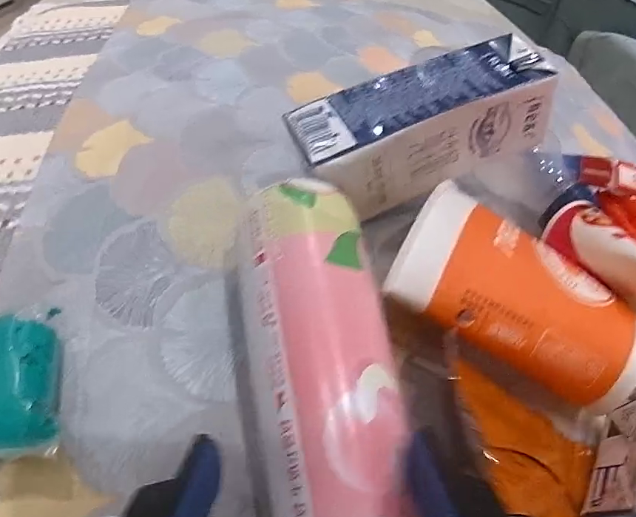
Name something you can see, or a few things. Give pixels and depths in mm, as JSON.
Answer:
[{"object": "orange cup", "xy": [528, 314], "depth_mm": 158}, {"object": "dark blue carton", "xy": [428, 129], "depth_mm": 191}, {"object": "patterned tablecloth", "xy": [184, 85], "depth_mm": 297}, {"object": "pink bottle", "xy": [325, 373], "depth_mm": 124}]

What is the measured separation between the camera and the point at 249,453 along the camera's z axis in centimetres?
15.0

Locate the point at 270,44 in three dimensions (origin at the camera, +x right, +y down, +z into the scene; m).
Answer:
(-0.039, -0.183, 0.355)

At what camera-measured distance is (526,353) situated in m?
0.159

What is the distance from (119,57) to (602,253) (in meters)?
0.358

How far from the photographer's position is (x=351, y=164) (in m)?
0.187

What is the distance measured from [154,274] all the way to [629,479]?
21.9 cm

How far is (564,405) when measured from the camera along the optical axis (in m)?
0.179

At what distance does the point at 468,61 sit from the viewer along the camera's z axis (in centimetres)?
20.0

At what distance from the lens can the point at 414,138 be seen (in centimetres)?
19.2

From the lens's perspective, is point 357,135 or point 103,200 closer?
point 357,135

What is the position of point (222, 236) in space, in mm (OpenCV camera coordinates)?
(-45, -11, 214)

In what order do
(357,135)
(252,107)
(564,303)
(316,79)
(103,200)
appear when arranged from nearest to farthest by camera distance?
(564,303) → (357,135) → (103,200) → (252,107) → (316,79)

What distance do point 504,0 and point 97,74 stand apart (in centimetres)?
121.7

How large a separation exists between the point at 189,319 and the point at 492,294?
121 mm

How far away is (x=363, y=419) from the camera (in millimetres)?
117

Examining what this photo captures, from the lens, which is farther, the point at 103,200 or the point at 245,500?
the point at 103,200

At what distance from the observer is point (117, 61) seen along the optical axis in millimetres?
316
